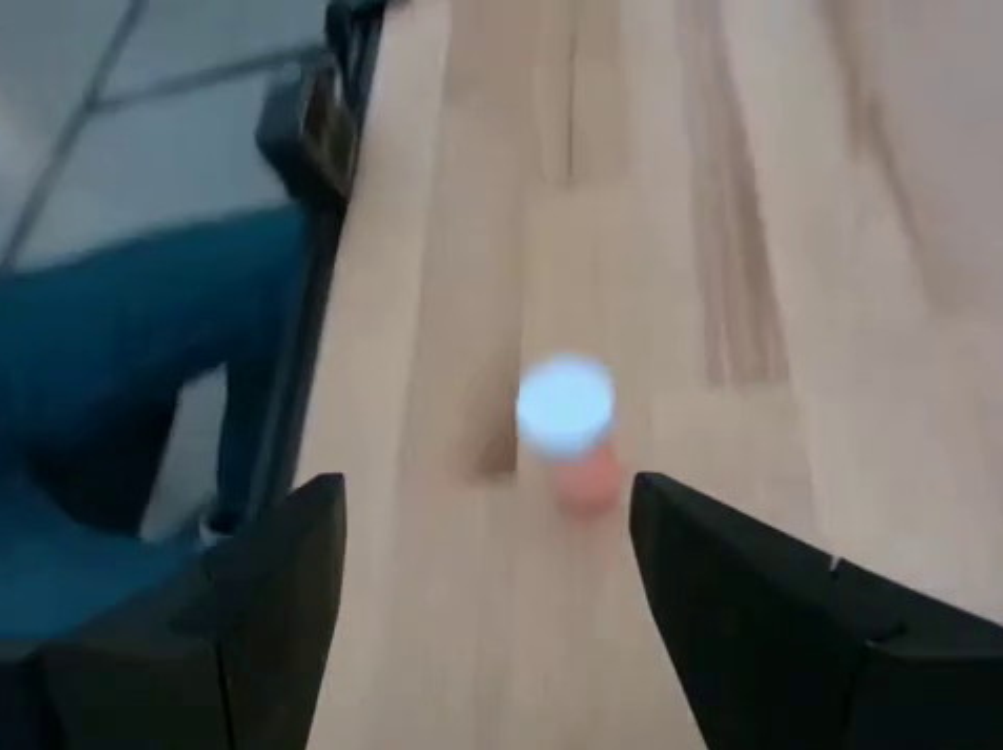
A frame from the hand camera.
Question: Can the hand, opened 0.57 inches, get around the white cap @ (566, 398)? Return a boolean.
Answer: False

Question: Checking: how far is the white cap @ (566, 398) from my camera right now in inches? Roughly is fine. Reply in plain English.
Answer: The estimated depth of the white cap @ (566, 398) from the camera is 7 inches.

